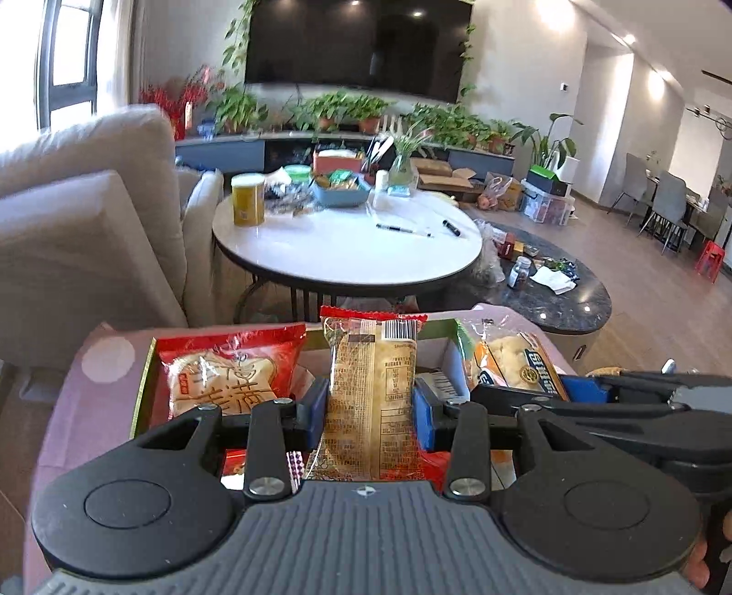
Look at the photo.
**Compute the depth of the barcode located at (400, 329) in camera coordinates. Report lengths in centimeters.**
15.5 centimeters

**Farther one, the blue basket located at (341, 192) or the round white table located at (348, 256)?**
the blue basket

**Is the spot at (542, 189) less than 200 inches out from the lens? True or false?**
true

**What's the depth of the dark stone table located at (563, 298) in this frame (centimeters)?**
88.9 centimeters

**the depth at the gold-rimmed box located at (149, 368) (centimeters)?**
22.5 centimeters

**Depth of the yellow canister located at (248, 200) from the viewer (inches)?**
31.2 inches

